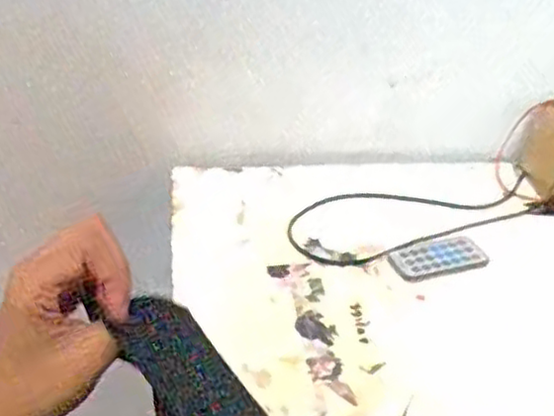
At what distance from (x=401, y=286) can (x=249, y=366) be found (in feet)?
0.517

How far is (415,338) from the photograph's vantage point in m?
0.569

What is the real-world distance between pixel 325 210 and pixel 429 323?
16.4 cm

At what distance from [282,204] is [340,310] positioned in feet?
0.499

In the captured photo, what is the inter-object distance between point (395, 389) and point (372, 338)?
0.054 metres

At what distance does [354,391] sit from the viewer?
522mm

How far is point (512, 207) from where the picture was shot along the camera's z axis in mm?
719

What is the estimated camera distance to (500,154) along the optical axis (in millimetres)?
775

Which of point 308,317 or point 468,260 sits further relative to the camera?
point 468,260

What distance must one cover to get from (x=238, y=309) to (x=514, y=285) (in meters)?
0.237

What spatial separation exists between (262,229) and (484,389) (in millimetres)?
245

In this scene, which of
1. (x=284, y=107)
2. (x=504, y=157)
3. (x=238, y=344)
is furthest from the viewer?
(x=504, y=157)

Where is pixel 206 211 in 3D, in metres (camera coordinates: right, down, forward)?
(-0.067, 0.003, 0.682)

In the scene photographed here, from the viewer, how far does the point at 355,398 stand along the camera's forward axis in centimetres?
51.7

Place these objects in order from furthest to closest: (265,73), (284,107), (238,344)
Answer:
(284,107)
(265,73)
(238,344)

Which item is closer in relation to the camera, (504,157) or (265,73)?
(265,73)

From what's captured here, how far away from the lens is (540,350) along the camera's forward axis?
563 millimetres

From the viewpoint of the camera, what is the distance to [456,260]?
643 millimetres

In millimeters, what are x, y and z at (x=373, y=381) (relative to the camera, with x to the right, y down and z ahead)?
(71, 128, 532)

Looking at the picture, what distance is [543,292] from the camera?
24.12 inches

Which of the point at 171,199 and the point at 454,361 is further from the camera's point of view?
the point at 171,199

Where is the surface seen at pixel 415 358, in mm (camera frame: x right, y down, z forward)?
(106, 114, 553)

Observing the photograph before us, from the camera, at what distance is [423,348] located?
560 mm
